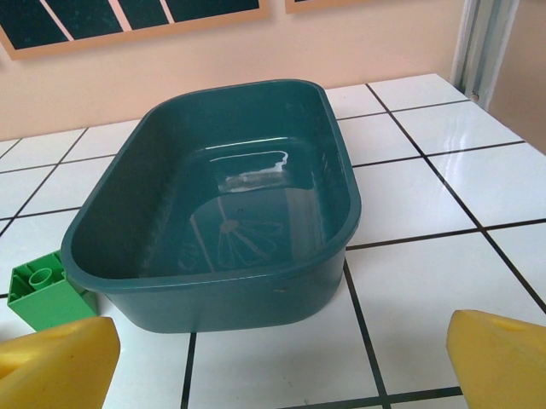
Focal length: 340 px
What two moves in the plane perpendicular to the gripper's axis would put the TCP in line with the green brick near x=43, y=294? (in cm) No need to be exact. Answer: Left by 13cm / down by 6cm
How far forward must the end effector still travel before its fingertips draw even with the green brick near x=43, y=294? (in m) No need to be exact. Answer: Approx. 0.08m
